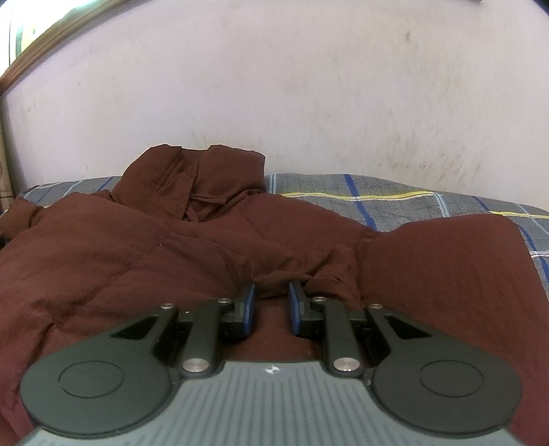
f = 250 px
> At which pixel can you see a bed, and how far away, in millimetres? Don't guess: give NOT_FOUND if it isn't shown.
x=395, y=199, 300 mm
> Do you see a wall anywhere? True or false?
True
